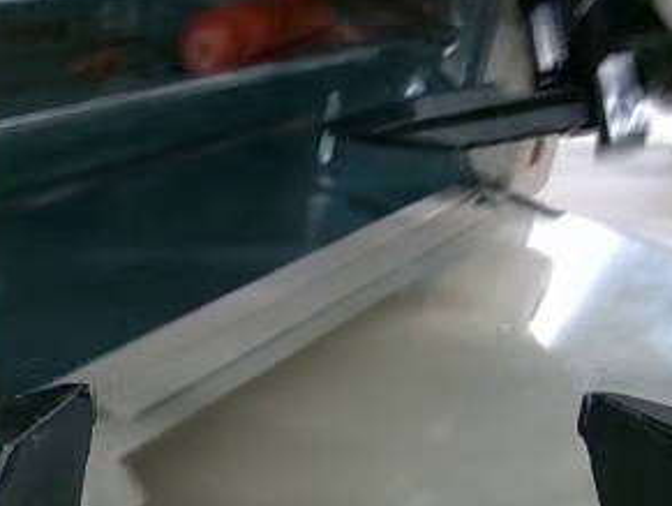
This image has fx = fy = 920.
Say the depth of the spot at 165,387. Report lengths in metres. 0.203 m
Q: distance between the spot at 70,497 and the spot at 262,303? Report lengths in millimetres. 160 mm
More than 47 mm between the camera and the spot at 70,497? yes
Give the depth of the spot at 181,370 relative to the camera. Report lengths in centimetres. 21.0 cm
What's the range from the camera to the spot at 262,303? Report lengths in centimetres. 24.5 cm
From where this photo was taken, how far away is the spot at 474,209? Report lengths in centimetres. 33.5 cm
